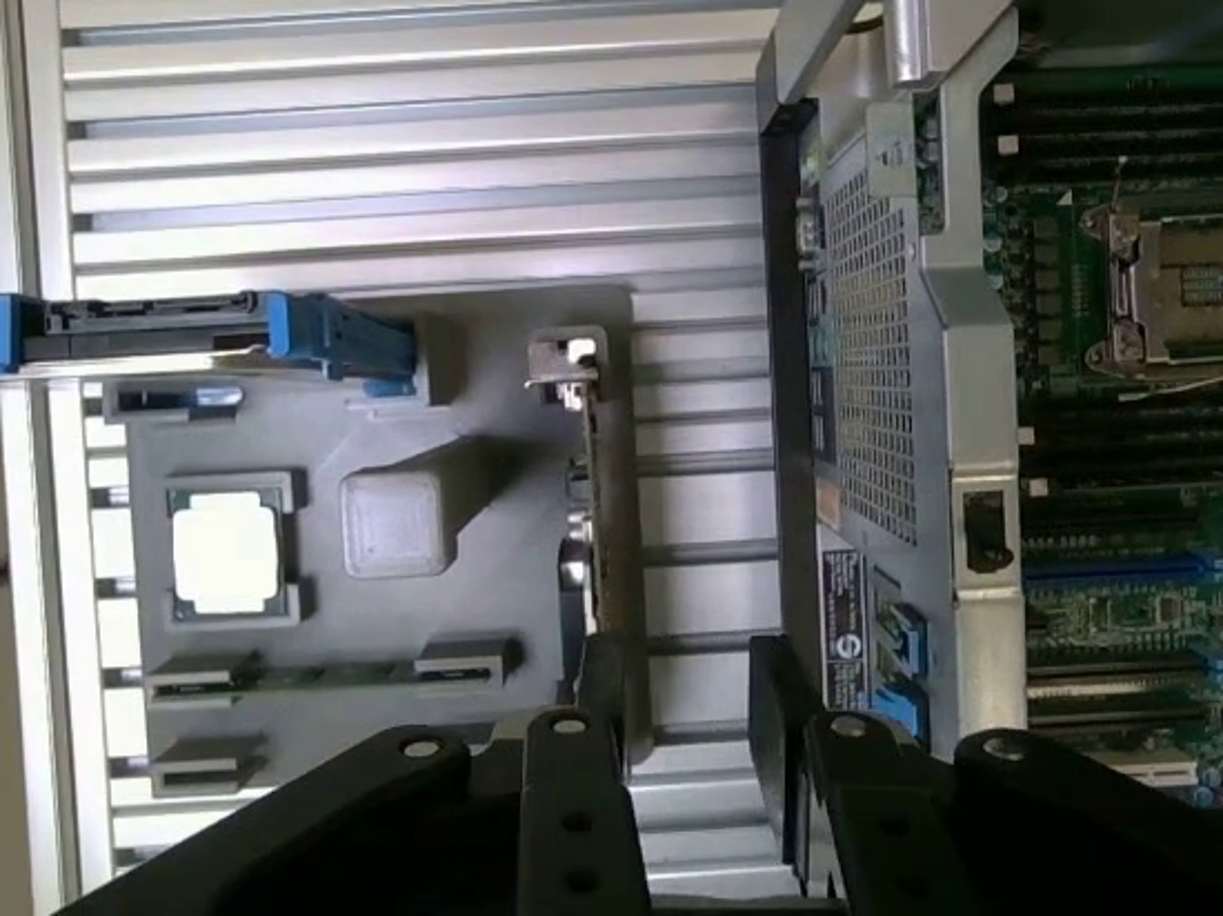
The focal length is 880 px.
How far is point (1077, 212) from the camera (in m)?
0.355
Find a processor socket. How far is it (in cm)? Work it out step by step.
Position in the image: (1208, 270)
Edges: (1201, 195), (1207, 377)
Span in pixels = √((1207 - 1201)² + (377 - 195)²) = 182 px
Real span ≈ 7.4 cm
Depth = focal length × real span / span in pixels = 880 × 7.4 / 182 = 35.8 cm
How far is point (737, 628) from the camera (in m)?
0.381
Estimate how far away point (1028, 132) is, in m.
0.352
